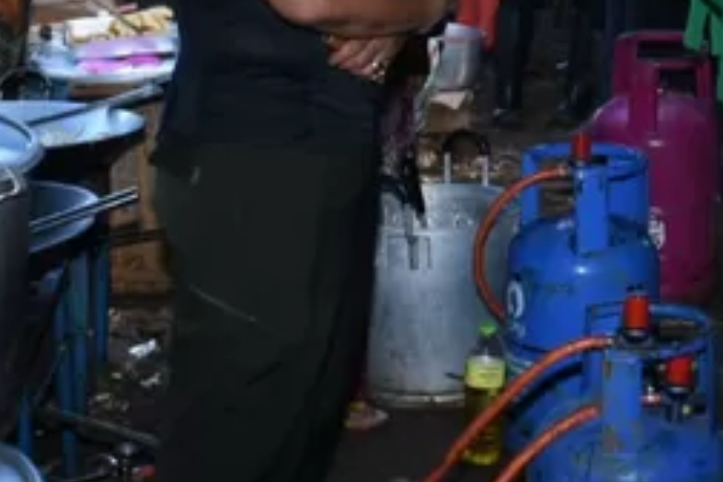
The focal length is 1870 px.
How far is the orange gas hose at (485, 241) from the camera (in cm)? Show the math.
Edges: (565, 165), (492, 321)
Real size ~ 42.4 cm
Size in the image = sqrt((565 - 492)**2 + (321 - 165)**2) = 172 px
Depth = focal length * real size / size in the image = 1870 * 42.4 / 172 = 461.0 cm
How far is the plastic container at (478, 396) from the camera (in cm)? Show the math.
Edges: (486, 323), (485, 467)
Real size ~ 36.5 cm
Size in the image = sqrt((486 - 485)**2 + (467 - 323)**2) = 144 px
Depth = focal length * real size / size in the image = 1870 * 36.5 / 144 = 474.0 cm
